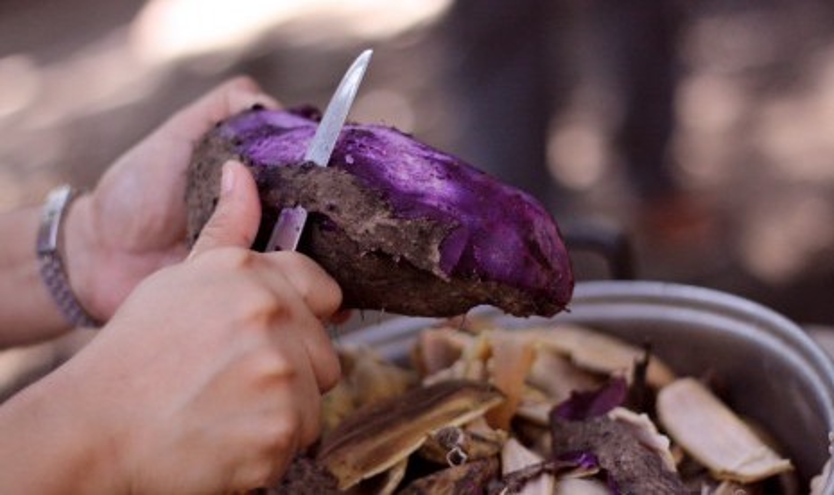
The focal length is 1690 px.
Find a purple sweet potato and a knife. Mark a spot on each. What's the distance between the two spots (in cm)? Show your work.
Purple sweet potato: at (391, 216), depth ≈ 79.5 cm
Knife: at (320, 151), depth ≈ 81.8 cm
Difference in the image plane ≈ 4.7 cm
Depth difference = 81.8 − 79.5 = 2.3 cm
Distance = √(difference in the image plane² + depth difference²) = √(4.7² + 2.3²) = 5.2 cm
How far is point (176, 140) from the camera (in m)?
0.98
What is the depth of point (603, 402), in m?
0.87
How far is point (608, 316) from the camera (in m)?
0.94
